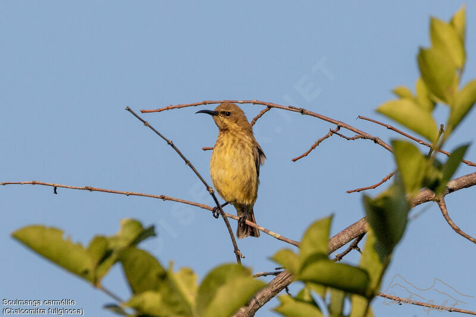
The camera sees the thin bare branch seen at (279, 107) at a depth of 0.632 m.
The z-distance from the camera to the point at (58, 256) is 0.394 m.
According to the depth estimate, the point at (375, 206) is 0.388 m from the camera.
